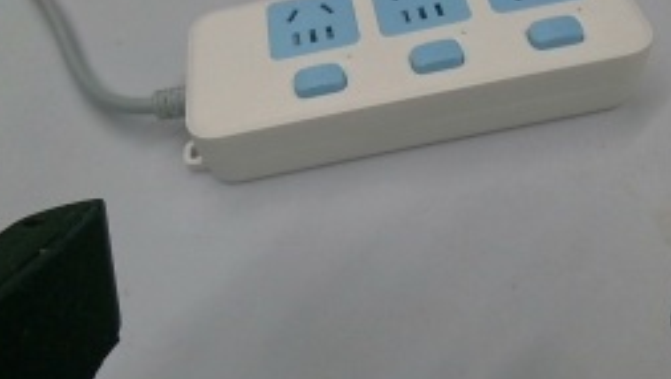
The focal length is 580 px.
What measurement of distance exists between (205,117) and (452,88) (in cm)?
8.8

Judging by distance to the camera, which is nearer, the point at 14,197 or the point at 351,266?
the point at 351,266

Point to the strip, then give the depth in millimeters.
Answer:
(415, 51), 207 millimeters

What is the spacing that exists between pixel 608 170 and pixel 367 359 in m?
0.107

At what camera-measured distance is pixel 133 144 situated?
0.808 ft

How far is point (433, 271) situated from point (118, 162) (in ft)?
0.455

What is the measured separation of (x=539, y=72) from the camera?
0.641 feet

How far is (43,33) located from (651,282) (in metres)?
0.300

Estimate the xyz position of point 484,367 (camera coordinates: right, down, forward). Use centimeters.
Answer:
(4.4, 5.3, 16.8)

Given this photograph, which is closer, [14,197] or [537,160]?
[537,160]

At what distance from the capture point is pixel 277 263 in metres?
0.201

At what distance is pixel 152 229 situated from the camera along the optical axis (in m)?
0.219

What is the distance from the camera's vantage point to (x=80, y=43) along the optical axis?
0.963 ft

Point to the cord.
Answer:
(57,27)

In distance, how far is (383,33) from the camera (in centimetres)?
21.8

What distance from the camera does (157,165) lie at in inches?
9.35

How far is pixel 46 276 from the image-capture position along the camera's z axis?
2.95 inches

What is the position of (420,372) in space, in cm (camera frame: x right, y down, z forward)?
(2.6, 5.5, 17.0)

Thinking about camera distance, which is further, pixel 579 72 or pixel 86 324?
pixel 579 72
